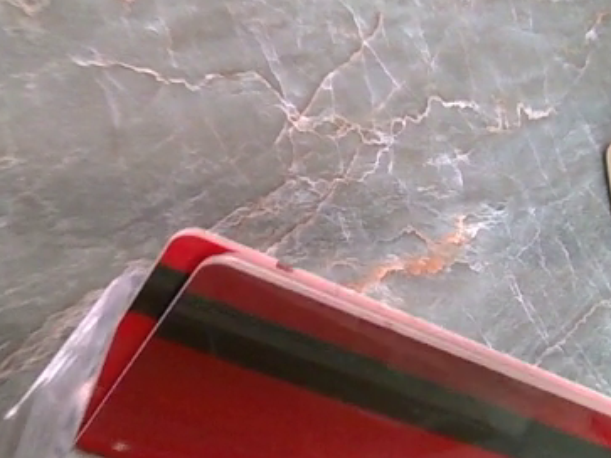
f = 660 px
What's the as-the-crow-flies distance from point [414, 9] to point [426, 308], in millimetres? Approx. 89 mm
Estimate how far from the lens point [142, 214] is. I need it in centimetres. Approx. 15.3 cm
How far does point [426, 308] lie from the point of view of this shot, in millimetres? Approx. 186 mm
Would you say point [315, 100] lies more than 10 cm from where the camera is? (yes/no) Yes
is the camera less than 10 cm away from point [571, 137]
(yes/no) No
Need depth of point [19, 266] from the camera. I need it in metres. Approx. 0.137 m
